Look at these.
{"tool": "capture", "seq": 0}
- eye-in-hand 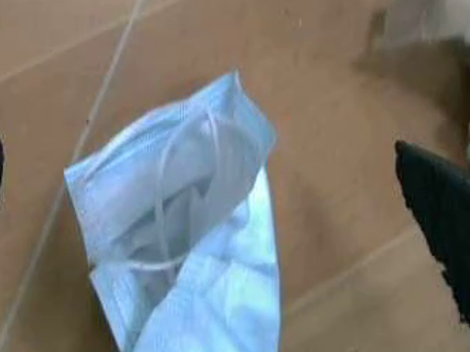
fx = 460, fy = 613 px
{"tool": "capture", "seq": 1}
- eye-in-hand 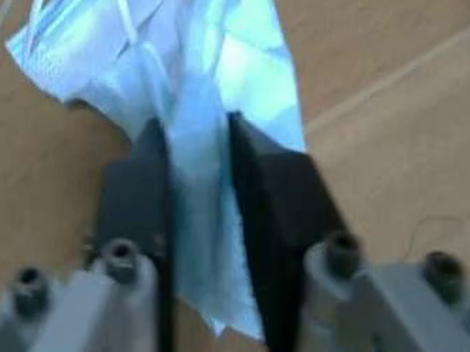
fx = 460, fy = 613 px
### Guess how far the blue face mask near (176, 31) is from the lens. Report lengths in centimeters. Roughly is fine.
I'd say 15cm.

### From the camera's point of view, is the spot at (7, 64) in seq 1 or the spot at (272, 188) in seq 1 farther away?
Looks like the spot at (7, 64) in seq 1.

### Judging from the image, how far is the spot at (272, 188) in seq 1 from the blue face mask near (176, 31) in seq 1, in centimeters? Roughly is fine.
My estimate is 7cm.

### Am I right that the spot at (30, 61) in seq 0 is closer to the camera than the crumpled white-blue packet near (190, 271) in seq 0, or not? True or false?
False.

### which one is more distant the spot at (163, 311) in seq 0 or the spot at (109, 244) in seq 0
The spot at (109, 244) in seq 0 is deeper.

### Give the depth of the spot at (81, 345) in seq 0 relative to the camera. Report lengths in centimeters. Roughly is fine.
Roughly 19cm from the viewpoint.

